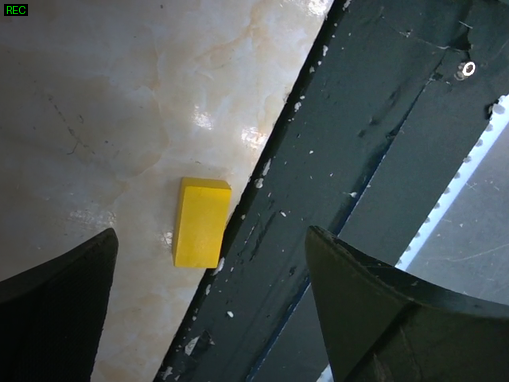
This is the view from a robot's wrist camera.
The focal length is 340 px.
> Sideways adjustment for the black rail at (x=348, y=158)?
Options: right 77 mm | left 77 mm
right 77 mm
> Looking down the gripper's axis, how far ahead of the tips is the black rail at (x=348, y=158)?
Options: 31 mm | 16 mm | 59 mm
59 mm
